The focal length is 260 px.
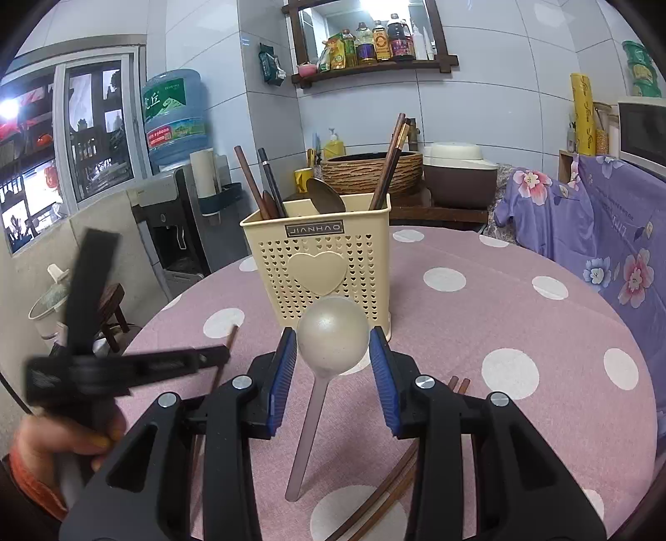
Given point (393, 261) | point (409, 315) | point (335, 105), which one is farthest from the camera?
point (335, 105)

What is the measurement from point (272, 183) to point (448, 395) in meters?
0.269

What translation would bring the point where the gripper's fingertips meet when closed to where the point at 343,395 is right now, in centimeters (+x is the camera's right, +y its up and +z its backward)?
(0.9, -8.3, -9.4)

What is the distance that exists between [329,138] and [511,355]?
1178mm

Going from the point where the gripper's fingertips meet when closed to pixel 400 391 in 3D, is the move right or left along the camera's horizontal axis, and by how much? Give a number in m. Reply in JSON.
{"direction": "right", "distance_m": 0.022}

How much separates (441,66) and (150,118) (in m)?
1.173

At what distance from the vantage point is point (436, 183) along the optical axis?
0.653 meters

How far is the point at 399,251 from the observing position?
47.4 centimetres

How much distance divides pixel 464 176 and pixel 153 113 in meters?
1.062

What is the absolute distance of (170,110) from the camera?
64.9cm

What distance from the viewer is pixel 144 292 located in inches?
35.42

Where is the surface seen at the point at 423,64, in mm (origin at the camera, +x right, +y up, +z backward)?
(373, 847, -758)

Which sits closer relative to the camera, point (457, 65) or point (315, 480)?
point (315, 480)

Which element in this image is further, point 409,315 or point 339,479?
point 409,315

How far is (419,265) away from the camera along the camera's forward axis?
41.8 cm

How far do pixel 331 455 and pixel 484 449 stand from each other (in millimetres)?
157

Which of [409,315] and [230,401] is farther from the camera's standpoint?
[409,315]

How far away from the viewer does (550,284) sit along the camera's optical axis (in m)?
0.299

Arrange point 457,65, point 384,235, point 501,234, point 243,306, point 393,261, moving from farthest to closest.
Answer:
point 457,65 > point 501,234 > point 393,261 > point 243,306 > point 384,235

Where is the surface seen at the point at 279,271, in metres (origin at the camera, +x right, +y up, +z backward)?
(-0.053, -0.003, -0.250)

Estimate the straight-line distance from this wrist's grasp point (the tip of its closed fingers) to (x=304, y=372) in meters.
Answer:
0.148

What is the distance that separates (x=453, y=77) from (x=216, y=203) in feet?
3.613

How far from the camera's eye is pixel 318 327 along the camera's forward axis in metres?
0.119

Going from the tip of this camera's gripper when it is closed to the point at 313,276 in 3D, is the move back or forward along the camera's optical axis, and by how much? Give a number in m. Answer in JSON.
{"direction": "forward", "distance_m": 0.115}

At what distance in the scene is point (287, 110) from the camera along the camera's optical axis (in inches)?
39.39

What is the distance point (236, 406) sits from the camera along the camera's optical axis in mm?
67

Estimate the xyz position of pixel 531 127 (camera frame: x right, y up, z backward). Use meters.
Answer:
(0.886, 0.629, -0.746)
